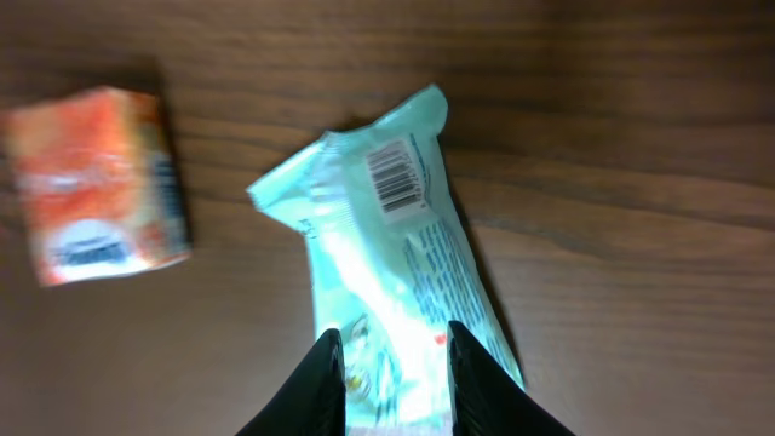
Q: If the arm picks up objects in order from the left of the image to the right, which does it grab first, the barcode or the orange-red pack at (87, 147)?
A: the orange-red pack
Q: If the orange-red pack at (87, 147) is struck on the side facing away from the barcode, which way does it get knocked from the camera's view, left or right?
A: right
